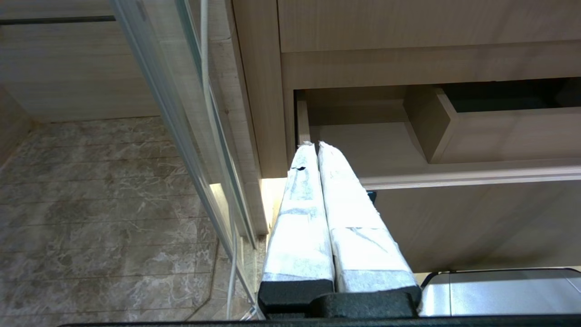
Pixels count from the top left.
**Who's farther from the camera here, the spot at <209, 255> or the spot at <93, 163>?**
spot at <93, 163>

**So which is further, the spot at <288, 117> or the spot at <52, 20>?**
spot at <52, 20>

**Need the closer of the spot at <38, 254> and the spot at <253, 93> to the camera.**
spot at <253, 93>

**What distance is the spot at <183, 232> from the camera at, in inches?**
30.2

**How far is the spot at <288, 117> to the spot at <183, 232>, in inches?**
17.5

**What's the as-the-crow-flies distance from the spot at <93, 163> to the spot at <38, 254>, in inches?**
12.1

